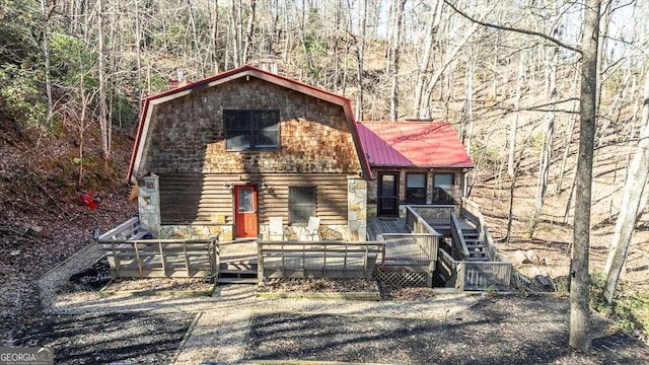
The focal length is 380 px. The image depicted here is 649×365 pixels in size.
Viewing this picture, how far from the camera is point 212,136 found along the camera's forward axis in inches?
456

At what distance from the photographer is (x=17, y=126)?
53.8ft

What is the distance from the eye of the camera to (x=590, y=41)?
669cm

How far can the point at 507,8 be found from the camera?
52.7 feet

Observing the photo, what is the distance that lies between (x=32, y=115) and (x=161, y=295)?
1096 centimetres

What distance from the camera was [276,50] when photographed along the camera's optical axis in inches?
1523

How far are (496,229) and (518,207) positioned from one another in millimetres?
5157

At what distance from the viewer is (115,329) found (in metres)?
7.92

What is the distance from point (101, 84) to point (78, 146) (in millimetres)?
3600

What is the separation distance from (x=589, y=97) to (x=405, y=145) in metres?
9.58

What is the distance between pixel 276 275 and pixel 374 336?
11.0ft

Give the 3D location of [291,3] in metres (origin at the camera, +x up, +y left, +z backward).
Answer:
(17.60, 3.24, -37.09)

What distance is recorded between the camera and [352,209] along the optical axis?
39.8 ft

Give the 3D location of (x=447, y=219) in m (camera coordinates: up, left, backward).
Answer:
(-1.53, -5.10, -15.62)

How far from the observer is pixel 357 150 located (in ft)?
38.1

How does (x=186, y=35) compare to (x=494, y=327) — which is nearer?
(x=494, y=327)

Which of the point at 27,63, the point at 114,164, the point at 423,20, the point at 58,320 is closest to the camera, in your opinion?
the point at 58,320

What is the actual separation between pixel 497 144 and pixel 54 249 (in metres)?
30.8

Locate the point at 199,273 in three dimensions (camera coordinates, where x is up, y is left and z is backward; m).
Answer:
(-2.44, 3.37, -10.16)

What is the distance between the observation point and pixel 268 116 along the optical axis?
11.6m

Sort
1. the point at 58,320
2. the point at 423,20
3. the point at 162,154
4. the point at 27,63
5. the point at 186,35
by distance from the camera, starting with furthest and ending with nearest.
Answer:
the point at 186,35 > the point at 423,20 > the point at 27,63 > the point at 162,154 > the point at 58,320

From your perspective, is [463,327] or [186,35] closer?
[463,327]

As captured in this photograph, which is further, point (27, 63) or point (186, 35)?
point (186, 35)
